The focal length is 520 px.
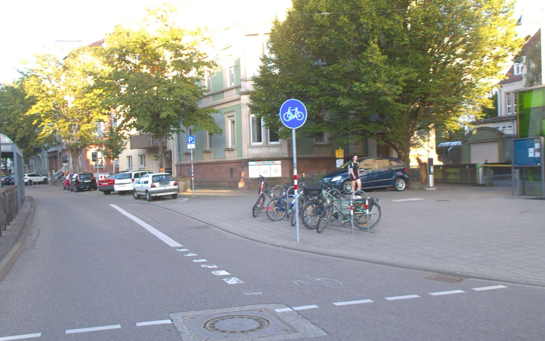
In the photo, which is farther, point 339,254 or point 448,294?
point 339,254

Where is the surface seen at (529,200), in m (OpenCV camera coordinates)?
(8.62, 0.94, 17.44)

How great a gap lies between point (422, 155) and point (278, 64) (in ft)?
62.4

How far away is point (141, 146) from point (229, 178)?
530 inches

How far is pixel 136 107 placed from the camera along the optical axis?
35067 millimetres

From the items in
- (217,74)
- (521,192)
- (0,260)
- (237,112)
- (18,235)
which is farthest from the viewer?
(237,112)

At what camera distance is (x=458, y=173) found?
3026 cm

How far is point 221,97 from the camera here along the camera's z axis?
120 feet

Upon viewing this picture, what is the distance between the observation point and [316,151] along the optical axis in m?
34.0

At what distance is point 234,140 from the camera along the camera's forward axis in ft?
119

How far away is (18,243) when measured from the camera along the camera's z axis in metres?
11.4

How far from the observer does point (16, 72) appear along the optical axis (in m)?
51.9

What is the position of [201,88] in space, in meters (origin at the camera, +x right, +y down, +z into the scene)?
(-5.01, -5.48, 36.77)

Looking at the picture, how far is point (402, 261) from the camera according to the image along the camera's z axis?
8804 millimetres

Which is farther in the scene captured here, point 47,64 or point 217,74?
point 47,64

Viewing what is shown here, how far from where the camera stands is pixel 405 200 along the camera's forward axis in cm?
1967

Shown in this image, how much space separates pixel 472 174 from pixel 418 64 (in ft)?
27.4

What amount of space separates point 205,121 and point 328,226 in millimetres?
22885

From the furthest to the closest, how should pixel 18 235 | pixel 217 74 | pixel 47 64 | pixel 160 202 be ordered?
1. pixel 47 64
2. pixel 217 74
3. pixel 160 202
4. pixel 18 235

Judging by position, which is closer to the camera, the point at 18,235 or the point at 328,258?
the point at 328,258

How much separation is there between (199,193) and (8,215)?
18.4 m

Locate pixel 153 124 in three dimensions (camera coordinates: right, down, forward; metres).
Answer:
(-7.69, -2.85, 33.67)

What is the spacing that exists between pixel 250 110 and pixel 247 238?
66.7ft
